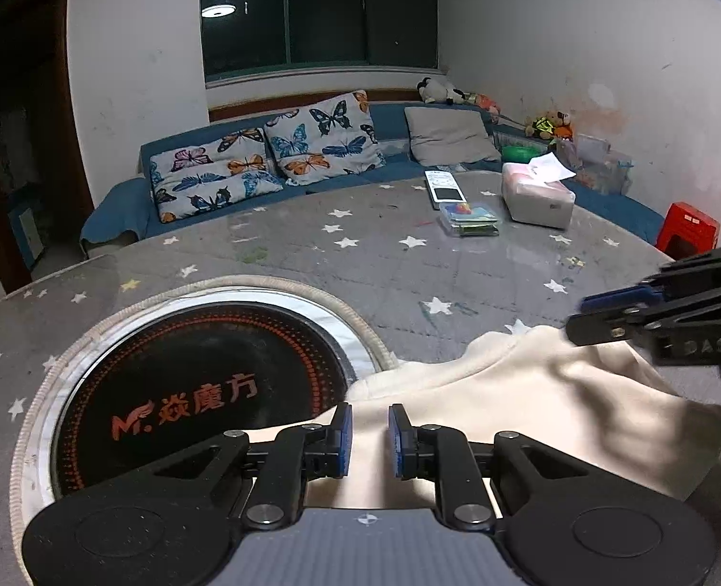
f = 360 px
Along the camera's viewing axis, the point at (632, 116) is 1.42 m out.
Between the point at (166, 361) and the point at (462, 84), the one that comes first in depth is the point at (166, 361).
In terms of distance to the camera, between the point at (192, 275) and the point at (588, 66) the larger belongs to the point at (588, 66).
